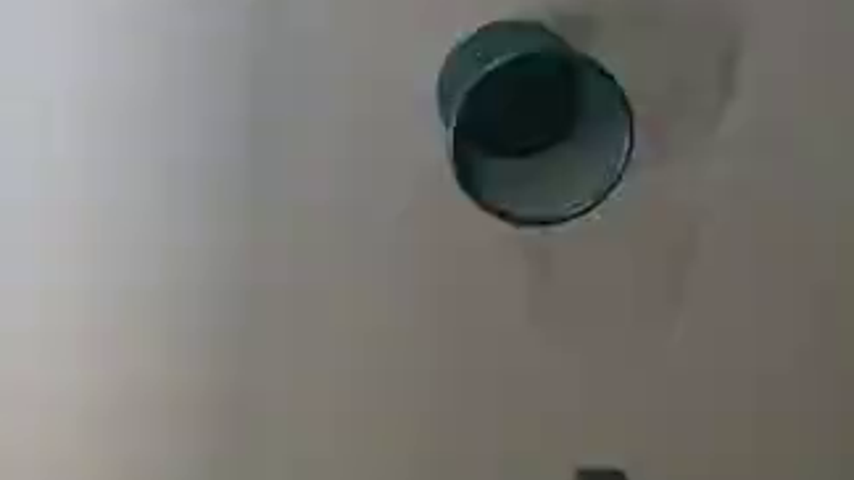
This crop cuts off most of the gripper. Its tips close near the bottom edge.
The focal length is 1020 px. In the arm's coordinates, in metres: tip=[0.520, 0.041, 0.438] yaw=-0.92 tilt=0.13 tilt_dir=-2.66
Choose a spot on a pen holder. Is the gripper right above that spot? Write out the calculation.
Pen holder: at (536, 125)
Going straight down, the gripper lands at: (336, 34)
Error right in the image ≈ 0.109 m
Error up in the image ≈ -0.045 m
Image right, in the arm's axes = (cos(yaw), sin(yaw)) = (cos(-0.92), sin(-0.92)) = (0.606, -0.796)
Image up, in the arm's axes = (-sin(yaw), cos(yaw)) = (0.796, 0.606)
Move = error right · image right + error up · image up = 0.109 · (0.606, -0.796) + (-0.045) · (0.796, 0.606) = (0.030, -0.114) m
Target = tip + move = (0.520, 0.041) + (0.030, -0.114) = (0.550, -0.073) m
Length of the move = √(0.030² + (-0.114)²) = 0.118 m
Lined up (within 0.02 m)? 0.118 ≥ 0.02, so no
